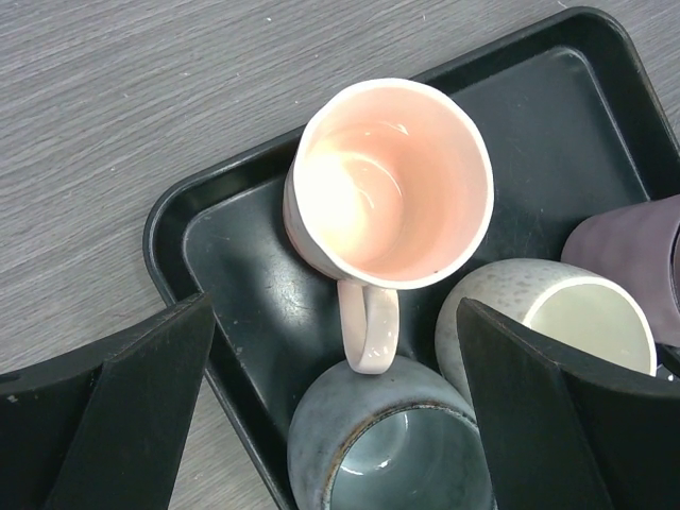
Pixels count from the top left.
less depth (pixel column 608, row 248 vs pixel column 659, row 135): pixel column 608, row 248
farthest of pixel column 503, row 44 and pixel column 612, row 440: pixel column 503, row 44
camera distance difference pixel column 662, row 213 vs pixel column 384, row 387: 0.040 m
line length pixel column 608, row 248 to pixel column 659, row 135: 0.111 m
